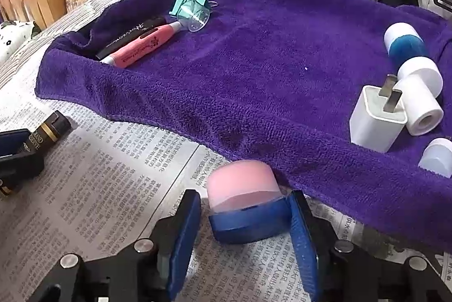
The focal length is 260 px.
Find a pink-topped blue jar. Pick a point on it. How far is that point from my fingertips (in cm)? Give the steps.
Where the fingertips would meet: at (245, 203), depth ≈ 12.9 cm
Pink-topped blue jar: at (243, 204), depth ≈ 10.9 cm
Ahead = object depth - fingertip depth = 10.9 - 12.9 = -2.0 cm
Right of the fingertips ≈ -0.1 cm
Down from the fingertips ≈ -0.5 cm
Total distance = √(ahead² + right² + down²) = √((-2.0)² + (-0.1)² + (-0.5)²) = 2.1 cm
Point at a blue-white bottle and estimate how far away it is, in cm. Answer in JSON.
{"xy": [404, 45], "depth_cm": 16.6}
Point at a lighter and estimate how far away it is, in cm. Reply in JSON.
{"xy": [50, 129], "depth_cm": 14.9}
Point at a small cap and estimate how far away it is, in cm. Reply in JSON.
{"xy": [438, 158], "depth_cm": 11.4}
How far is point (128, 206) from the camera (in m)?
0.125
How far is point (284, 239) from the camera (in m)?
0.115
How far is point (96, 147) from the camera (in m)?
0.150
